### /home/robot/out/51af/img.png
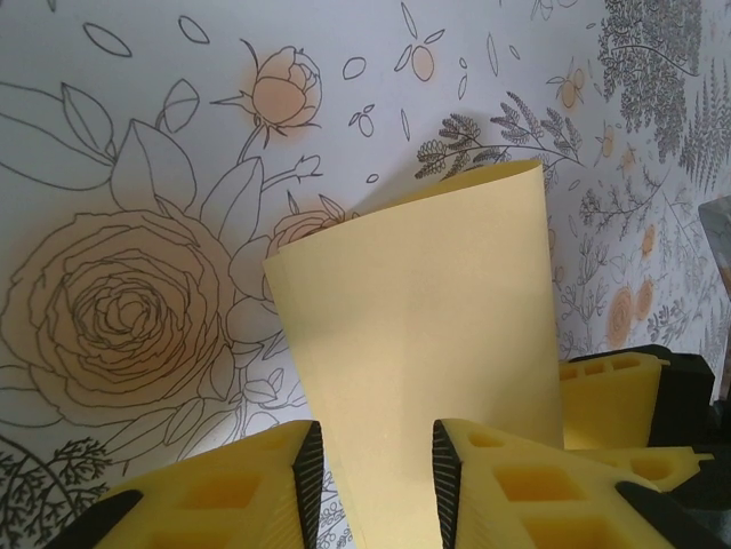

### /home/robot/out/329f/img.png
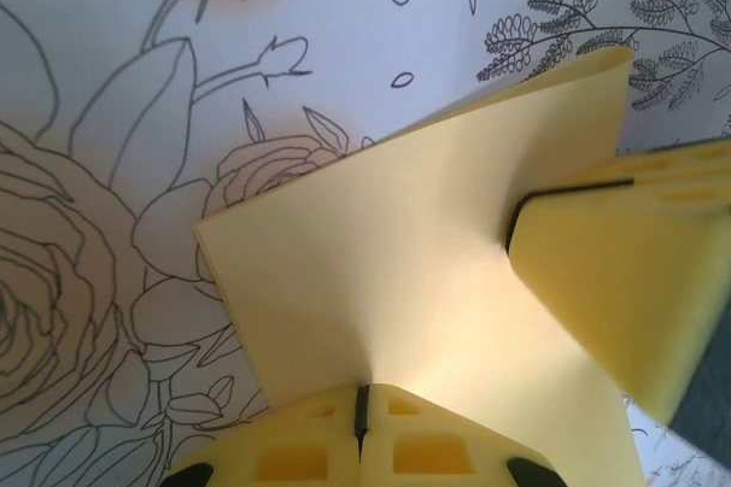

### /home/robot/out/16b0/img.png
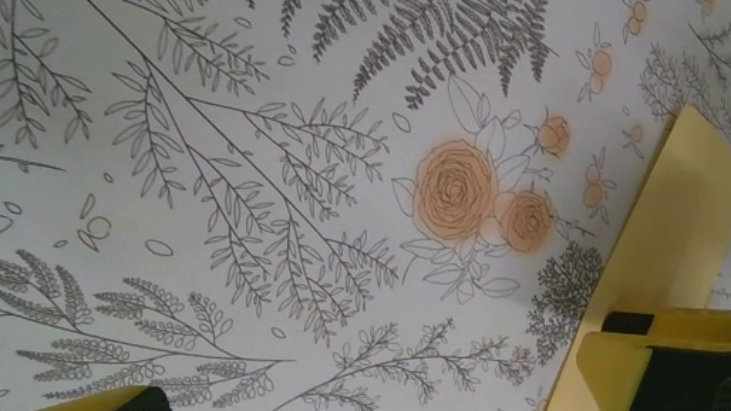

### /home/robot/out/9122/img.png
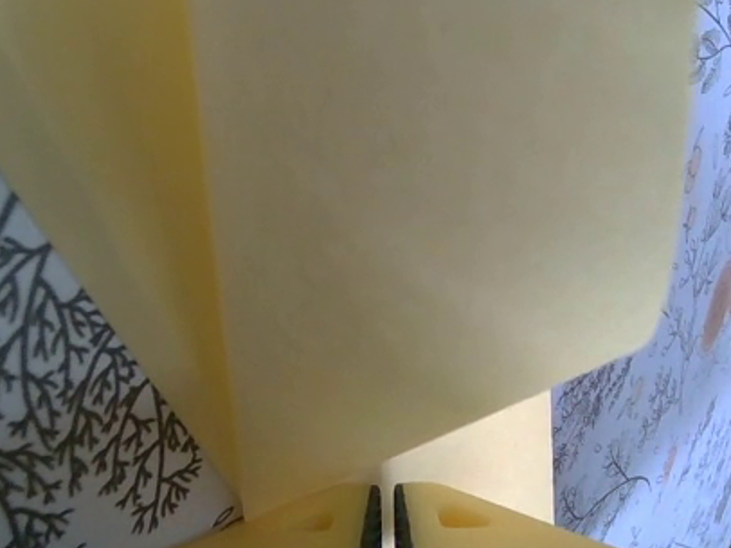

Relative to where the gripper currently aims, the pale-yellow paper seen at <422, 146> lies 0.00m to the right and 0.05m up.
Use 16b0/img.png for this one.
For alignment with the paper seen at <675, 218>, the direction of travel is right.
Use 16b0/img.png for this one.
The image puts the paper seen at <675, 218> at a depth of 0.30m.
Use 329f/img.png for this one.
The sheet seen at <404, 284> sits 0.03m from the gripper's fingertips.
